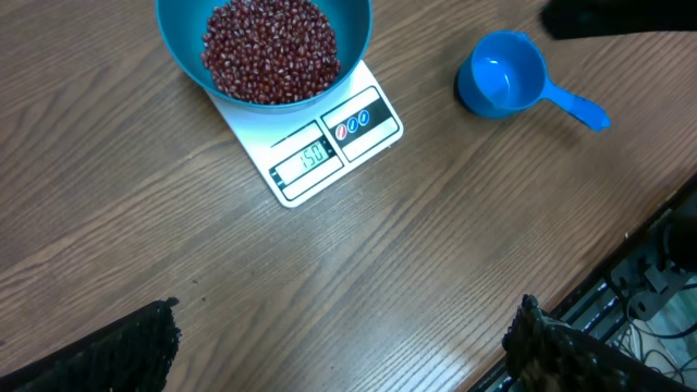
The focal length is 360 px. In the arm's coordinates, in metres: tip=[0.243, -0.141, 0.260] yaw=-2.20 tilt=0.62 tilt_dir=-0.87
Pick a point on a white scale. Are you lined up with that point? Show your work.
White scale: pixel (308, 145)
Spot straight below the gripper: (303, 266)
Offset right in the image ≈ 0.001 m
Offset up in the image ≈ 0.121 m
Image right, in the arm's axes = (cos(yaw), sin(yaw)) = (cos(-2.20), sin(-2.20)) = (-0.589, -0.808)
Image up, in the arm's axes = (-sin(yaw), cos(yaw)) = (0.808, -0.589)
Move = offset right * image right + offset up * image up = 0.001 * (-0.589, -0.808) + 0.121 * (0.808, -0.589) = (0.097, -0.072) m
New position = tip + move = (0.243, -0.141) + (0.097, -0.072) = (0.340, -0.213) m
Length of the move = sqrt(0.097^2 + (-0.072)^2) = 0.121 m
Lined up (within 0.02 m)? 0.121 >= 0.02, so no
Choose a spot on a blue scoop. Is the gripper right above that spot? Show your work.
Blue scoop: pixel (504, 83)
Spot straight below the gripper: (303, 266)
Offset right in the image ≈ 0.228 m
Offset up in the image ≈ 0.212 m
Image right, in the arm's axes = (cos(yaw), sin(yaw)) = (cos(-2.20), sin(-2.20)) = (-0.589, -0.808)
Image up, in the arm's axes = (-sin(yaw), cos(yaw)) = (0.808, -0.589)
Move = offset right * image right + offset up * image up = 0.228 * (-0.589, -0.808) + 0.212 * (0.808, -0.589) = (0.037, -0.309) m
New position = tip + move = (0.243, -0.141) + (0.037, -0.309) = (0.280, -0.450) m
Length of the move = sqrt(0.037^2 + (-0.309)^2) = 0.311 m
Lined up (within 0.02 m)? 0.311 >= 0.02, so no
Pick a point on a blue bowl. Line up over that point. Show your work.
Blue bowl: pixel (190, 28)
Spot straight below the gripper: (303, 266)
Offset right in the image ≈ -0.107 m
Offset up in the image ≈ 0.208 m
Image right, in the arm's axes = (cos(yaw), sin(yaw)) = (cos(-2.20), sin(-2.20)) = (-0.589, -0.808)
Image up, in the arm's axes = (-sin(yaw), cos(yaw)) = (0.808, -0.589)
Move = offset right * image right + offset up * image up = -0.107 * (-0.589, -0.808) + 0.208 * (0.808, -0.589) = (0.231, -0.036) m
New position = tip + move = (0.243, -0.141) + (0.231, -0.036) = (0.474, -0.177) m
Length of the move = sqrt(0.231^2 + (-0.036)^2) = 0.234 m
Lined up before the move (within 0.02 m)? 0.234 >= 0.02, so no
